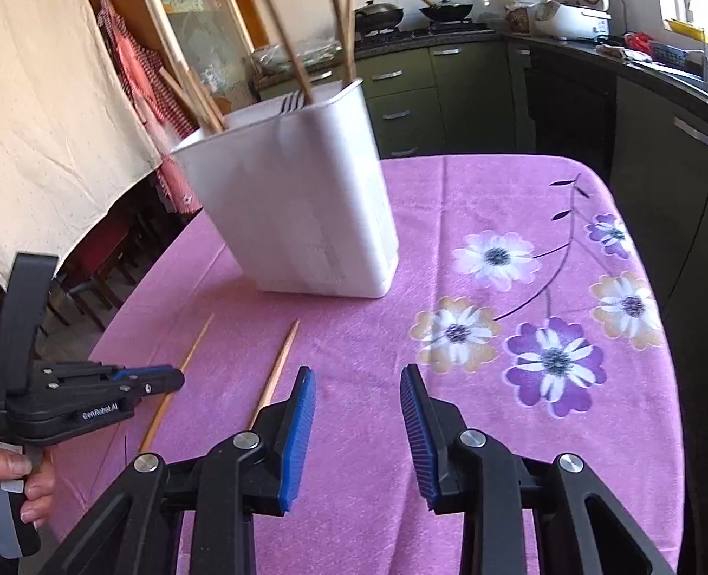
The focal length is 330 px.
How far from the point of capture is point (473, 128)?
5.110 ft

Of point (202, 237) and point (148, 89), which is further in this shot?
point (148, 89)

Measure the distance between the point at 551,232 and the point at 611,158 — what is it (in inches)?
32.93

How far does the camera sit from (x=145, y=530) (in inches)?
1.70

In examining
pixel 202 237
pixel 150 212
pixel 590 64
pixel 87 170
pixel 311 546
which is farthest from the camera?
pixel 150 212

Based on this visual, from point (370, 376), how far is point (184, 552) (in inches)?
7.11

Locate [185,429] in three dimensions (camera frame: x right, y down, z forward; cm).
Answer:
(-13.4, 11.2, 22.3)

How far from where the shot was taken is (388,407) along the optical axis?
0.653 ft

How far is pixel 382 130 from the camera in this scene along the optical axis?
161.3 centimetres

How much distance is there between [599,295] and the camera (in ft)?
0.67

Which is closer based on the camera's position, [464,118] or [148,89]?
[148,89]

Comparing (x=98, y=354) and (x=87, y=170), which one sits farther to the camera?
(x=87, y=170)

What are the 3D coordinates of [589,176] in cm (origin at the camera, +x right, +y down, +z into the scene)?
(28.0, -13.4, 30.9)

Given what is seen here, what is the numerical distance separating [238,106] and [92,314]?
5.195 ft

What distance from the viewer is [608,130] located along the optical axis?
0.68 m

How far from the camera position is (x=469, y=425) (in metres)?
0.17

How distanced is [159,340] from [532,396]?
0.34 meters

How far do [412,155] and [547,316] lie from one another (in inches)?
66.36

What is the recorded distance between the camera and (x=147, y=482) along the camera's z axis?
0.06 meters

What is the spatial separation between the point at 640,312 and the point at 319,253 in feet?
0.82

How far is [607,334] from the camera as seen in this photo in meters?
0.18

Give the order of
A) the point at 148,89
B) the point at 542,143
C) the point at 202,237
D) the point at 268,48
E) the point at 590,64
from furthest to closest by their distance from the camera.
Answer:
the point at 268,48
the point at 542,143
the point at 148,89
the point at 590,64
the point at 202,237

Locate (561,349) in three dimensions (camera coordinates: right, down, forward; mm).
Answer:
(138, 40, 188)
